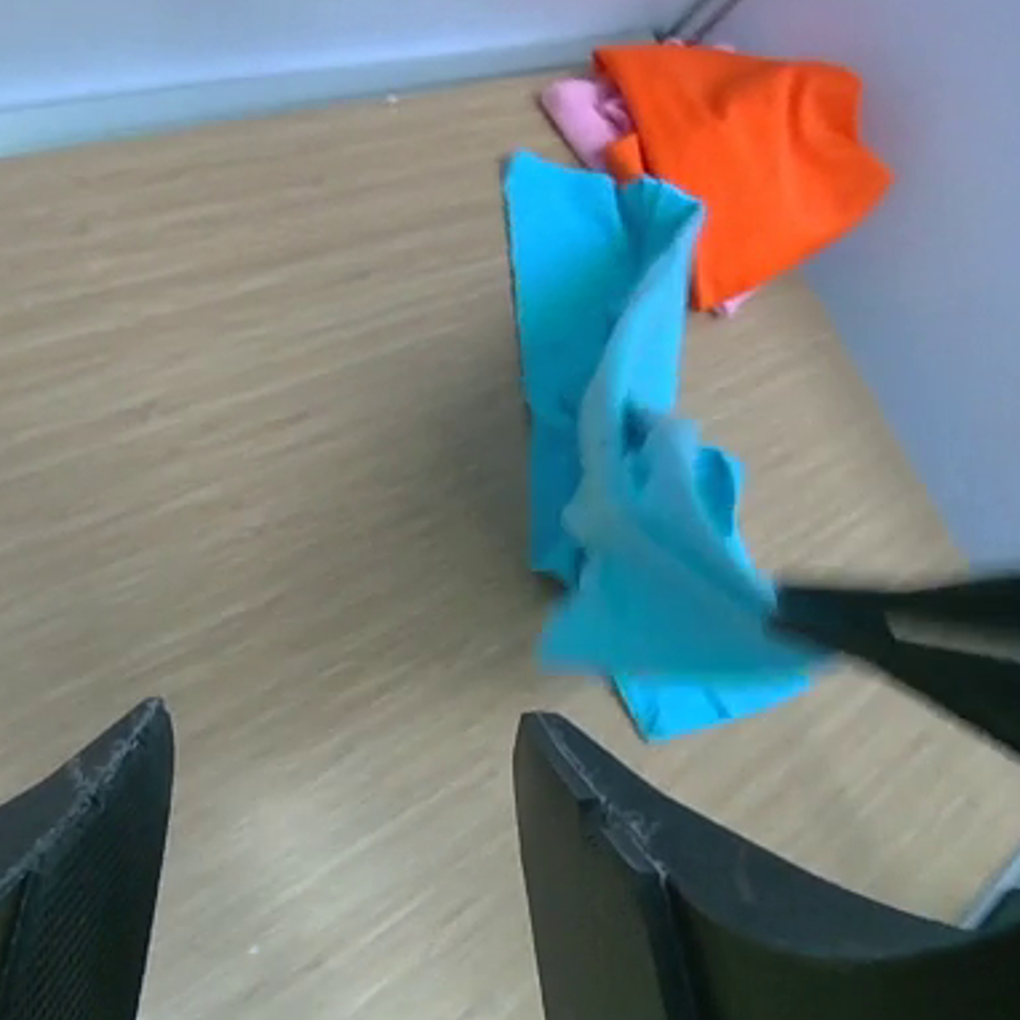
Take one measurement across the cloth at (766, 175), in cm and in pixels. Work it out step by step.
Actual size ≈ 19.8 cm
Endpoints: (681, 46), (815, 249)
Size in the image = √((815 - 681)² + (249 - 46)²) = 243 px
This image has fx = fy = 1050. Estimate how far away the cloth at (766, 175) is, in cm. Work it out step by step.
Depth = focal length × actual size / size in the image = 1050 × 19.8 / 243 = 85.6 cm
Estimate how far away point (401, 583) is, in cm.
60.5
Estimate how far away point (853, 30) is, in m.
0.83
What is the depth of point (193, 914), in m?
0.49
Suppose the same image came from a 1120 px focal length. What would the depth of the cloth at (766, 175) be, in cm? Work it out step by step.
Depth = focal length × actual size / size in the image = 1120 × 19.8 / 243 = 91.3 cm
